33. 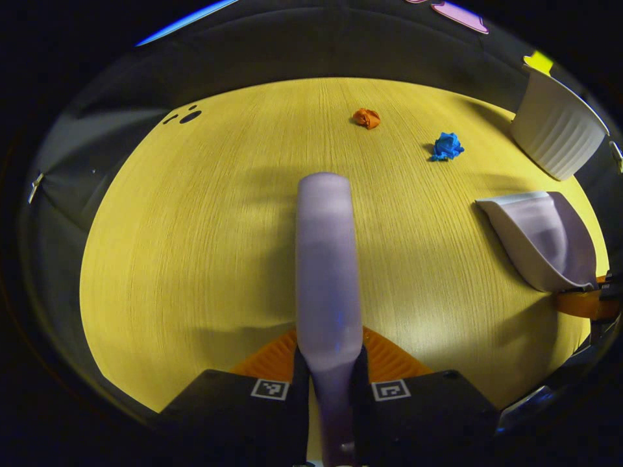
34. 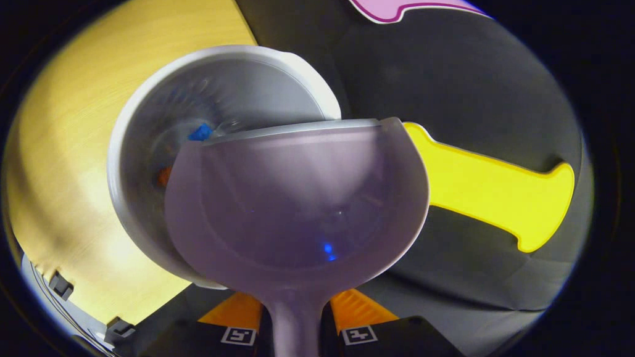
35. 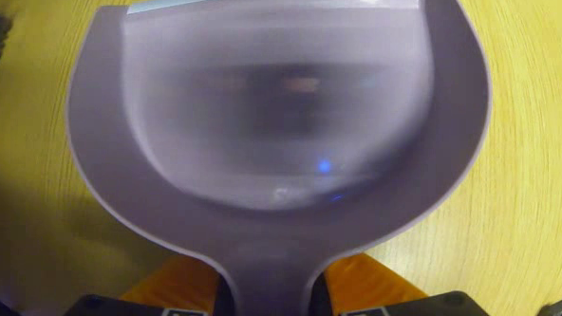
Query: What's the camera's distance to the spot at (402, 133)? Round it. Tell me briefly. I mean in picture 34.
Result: Looks like 6 inches.
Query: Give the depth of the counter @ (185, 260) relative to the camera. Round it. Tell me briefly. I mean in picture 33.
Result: Roughly 7 inches from the viewpoint.
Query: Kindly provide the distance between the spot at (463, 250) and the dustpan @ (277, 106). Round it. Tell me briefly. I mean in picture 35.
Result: Around 5 inches, point to point.
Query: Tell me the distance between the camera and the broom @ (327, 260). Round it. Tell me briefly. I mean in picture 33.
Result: I'd estimate 4 inches.
